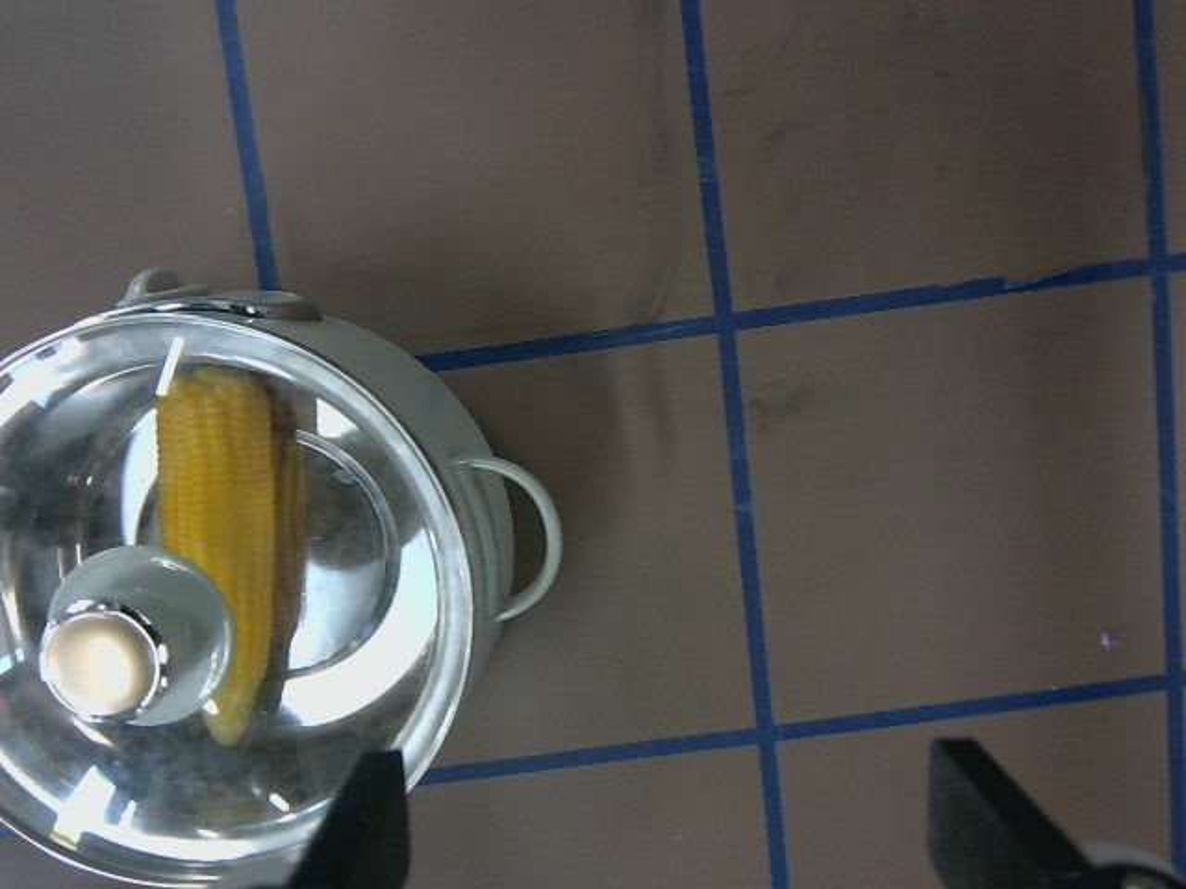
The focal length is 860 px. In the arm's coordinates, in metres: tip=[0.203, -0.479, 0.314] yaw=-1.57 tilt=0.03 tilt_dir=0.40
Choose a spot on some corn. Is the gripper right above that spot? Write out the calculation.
Corn: at (215, 452)
Where the gripper would land: (628, 513)
Error right in the image: about -0.184 m
Error up in the image: about 0.044 m
Image right, in the arm's axes = (cos(yaw), sin(yaw)) = (cos(-1.57), sin(-1.57)) = (0.001, -1.000)
Image up, in the arm's axes = (-sin(yaw), cos(yaw)) = (1.000, 0.001)
Move = error right * image right + error up * image up = -0.184 * (0.001, -1.000) + 0.044 * (1.000, 0.001) = (0.044, 0.184) m
Target = tip + move = (0.203, -0.479) + (0.044, 0.184) = (0.247, -0.295) m
Length of the move = sqrt(0.044^2 + 0.184^2) = 0.189 m
Lined up (within 0.02 m)? 0.189 >= 0.02, so no
